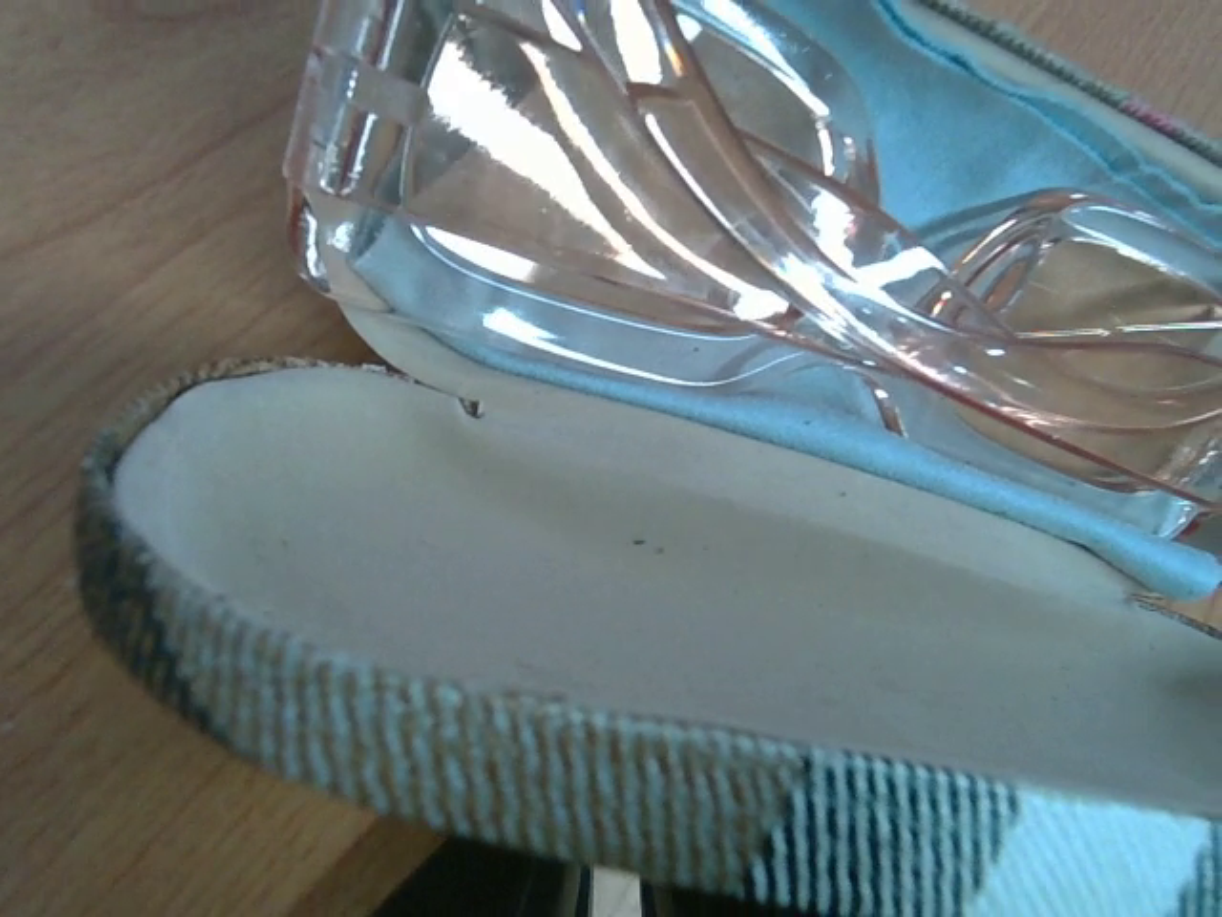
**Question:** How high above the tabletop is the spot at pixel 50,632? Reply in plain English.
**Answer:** It's 0 mm up.

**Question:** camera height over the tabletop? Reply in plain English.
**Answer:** The camera is at 99 mm.

